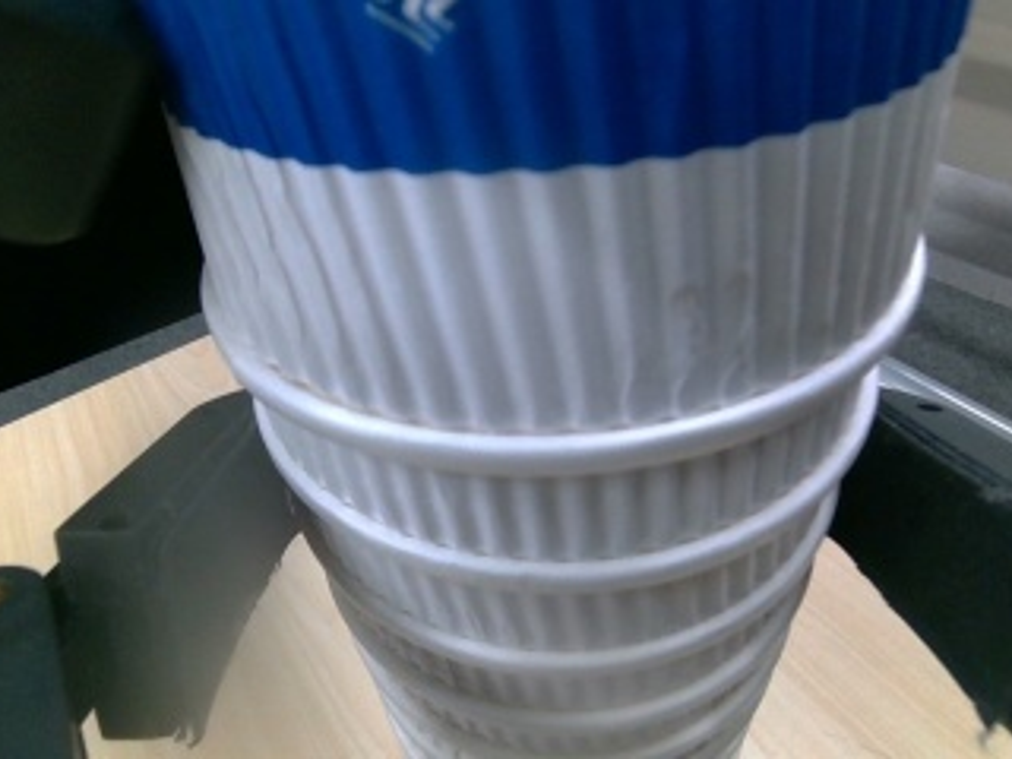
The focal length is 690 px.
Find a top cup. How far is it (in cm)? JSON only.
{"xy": [558, 207], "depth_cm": 4.3}
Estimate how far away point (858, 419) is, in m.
0.067
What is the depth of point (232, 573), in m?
0.074
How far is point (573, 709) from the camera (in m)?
0.075
